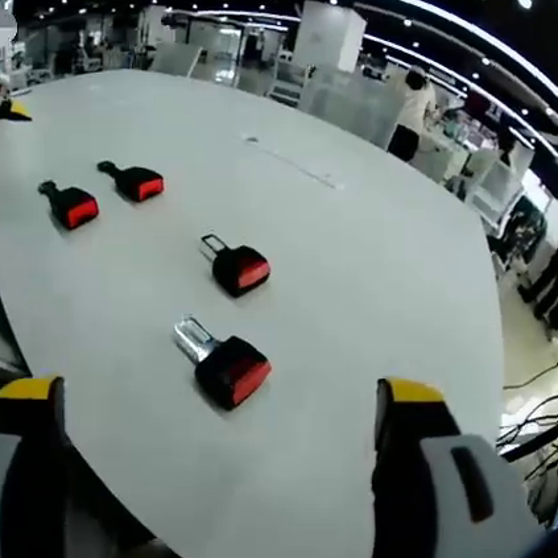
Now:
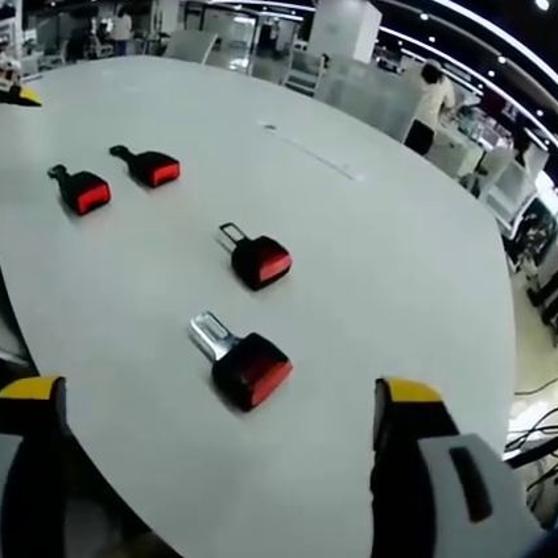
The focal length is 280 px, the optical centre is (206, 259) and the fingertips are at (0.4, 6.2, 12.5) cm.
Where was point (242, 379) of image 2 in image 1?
[225, 380]
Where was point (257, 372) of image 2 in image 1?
[238, 373]
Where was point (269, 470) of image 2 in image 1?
[255, 468]
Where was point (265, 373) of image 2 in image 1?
[245, 374]
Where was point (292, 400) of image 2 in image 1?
[275, 399]
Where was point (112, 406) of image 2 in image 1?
[103, 409]
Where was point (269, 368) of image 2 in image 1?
[249, 369]
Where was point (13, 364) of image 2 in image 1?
[8, 371]
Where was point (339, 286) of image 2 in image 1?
[319, 292]
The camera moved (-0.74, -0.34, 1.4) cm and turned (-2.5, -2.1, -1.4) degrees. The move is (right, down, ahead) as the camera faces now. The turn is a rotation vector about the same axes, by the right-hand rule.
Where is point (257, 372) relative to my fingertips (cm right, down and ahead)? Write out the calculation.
In image 1: (238, 373)
Lens distortion: too large to triangulate
Depth by eye ≈ 18.9 cm
Right of the camera ≈ 3.7 cm
Down from the camera ≈ 8.2 cm
From the fingertips = (right, down, depth) − fingertips = (3.7, 8.2, 18.9) − (0.4, 6.2, 12.5) = (3.3, 2.0, 6.4) cm
Between the fingers? no
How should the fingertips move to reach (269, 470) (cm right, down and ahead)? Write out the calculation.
In image 1: (255, 468)
Lens distortion: too large to triangulate
Depth by eye ≈ 16.2 cm
Right of the camera ≈ 4.7 cm
Down from the camera ≈ 15.8 cm
From the fingertips = (right, down, depth) − fingertips = (4.7, 15.8, 16.2) − (0.4, 6.2, 12.5) = (4.3, 9.6, 3.7) cm
Between the fingers? no
